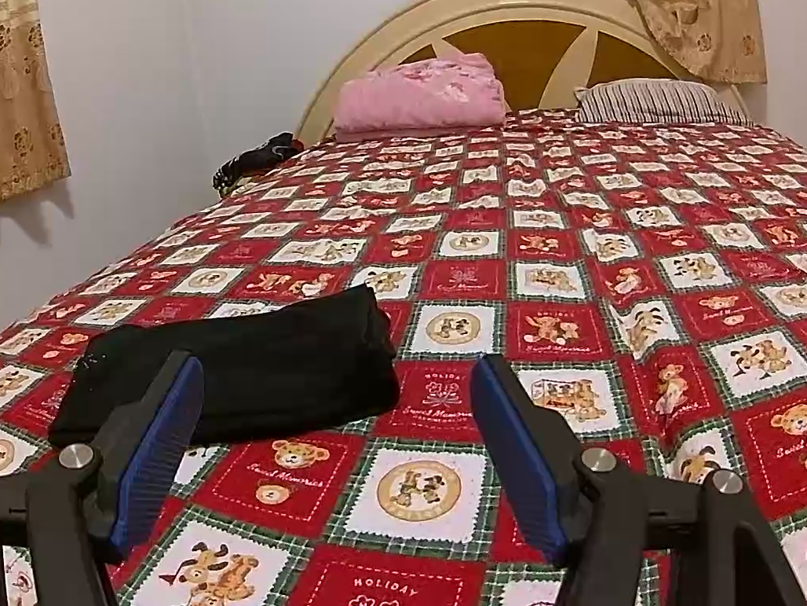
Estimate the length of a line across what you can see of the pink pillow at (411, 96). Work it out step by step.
Actual span ≈ 56.4 cm
Edge pixels: (336, 108), (500, 83)
Apparent span = sqrt((500 - 336)^2 + (108 - 83)^2) = 166 px
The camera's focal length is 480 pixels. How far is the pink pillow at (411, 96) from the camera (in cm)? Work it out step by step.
Depth = focal length * actual span / apparent span = 480 * 56.4 / 166 = 163.1 cm
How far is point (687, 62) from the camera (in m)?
1.42
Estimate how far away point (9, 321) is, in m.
1.26
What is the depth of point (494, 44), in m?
1.71
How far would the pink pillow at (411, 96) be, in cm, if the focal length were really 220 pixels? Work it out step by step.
Depth = focal length * actual span / apparent span = 220 * 56.4 / 166 = 74.7 cm
